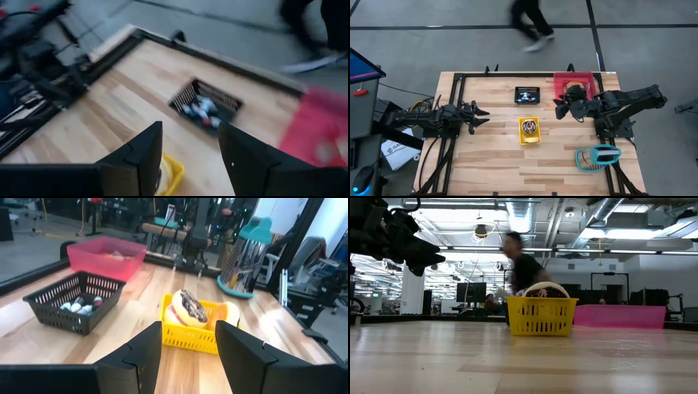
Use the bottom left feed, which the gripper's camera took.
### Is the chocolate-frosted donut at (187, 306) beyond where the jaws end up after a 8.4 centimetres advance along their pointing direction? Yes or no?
Yes

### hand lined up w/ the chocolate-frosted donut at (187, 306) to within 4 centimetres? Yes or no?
No

